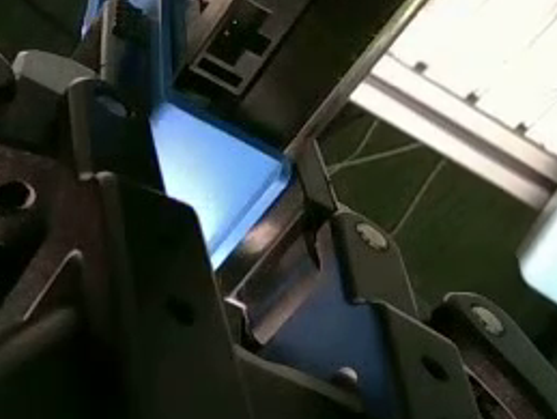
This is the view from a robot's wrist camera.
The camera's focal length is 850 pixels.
Looking through the camera, the spot at [22, 22] is about 135.0 centimeters away.
The estimated depth of the spot at [16, 349] from the camera is 7.8 centimeters.
The distance between the lens and the spot at [52, 355] is 7.9 centimeters.
The z-distance from the camera to the spot at [489, 235] is 171.2 centimeters.
The camera's distance to the spot at [272, 183] comes out to 13.6 centimeters.
